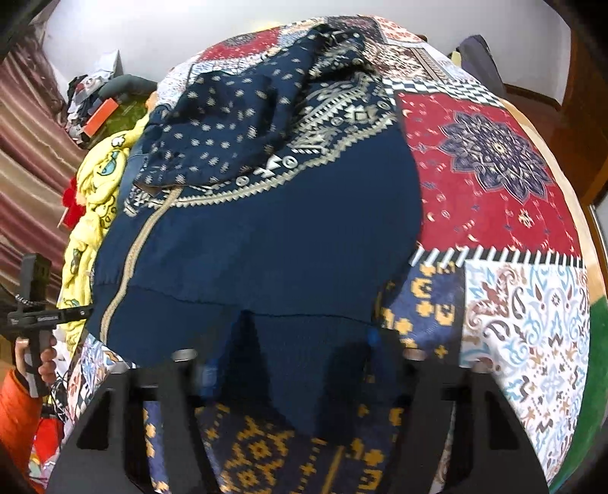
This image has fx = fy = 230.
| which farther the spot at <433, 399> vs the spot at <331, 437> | The spot at <331, 437> |
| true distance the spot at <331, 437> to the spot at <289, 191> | 17.1 cm |
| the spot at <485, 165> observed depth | 13.2 cm |
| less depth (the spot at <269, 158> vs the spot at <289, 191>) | The spot at <289, 191> |
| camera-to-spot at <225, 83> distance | 21.5 cm |
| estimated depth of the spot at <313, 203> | 16.9 cm |
